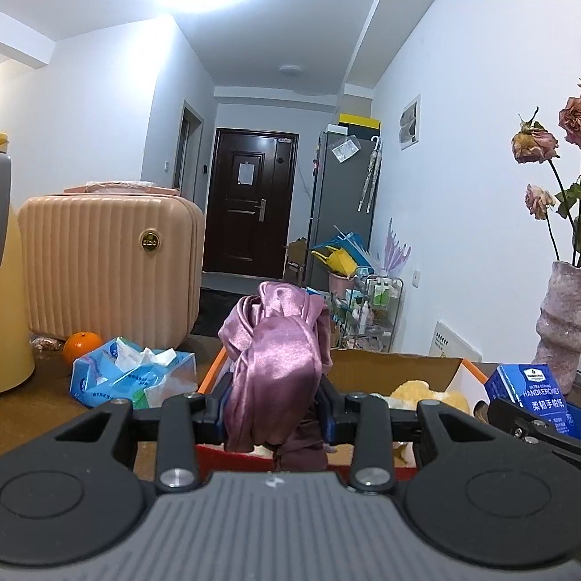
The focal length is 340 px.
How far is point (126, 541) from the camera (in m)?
0.039
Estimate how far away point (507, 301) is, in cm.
91.5
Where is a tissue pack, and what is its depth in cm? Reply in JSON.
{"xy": [533, 398], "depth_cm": 14.6}
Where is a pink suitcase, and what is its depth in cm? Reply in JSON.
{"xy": [108, 264], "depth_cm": 41.1}
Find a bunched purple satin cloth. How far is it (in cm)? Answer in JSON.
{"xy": [278, 358], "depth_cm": 10.4}
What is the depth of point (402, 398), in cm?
34.8
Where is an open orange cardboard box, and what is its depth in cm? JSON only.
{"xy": [394, 369], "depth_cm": 41.7}
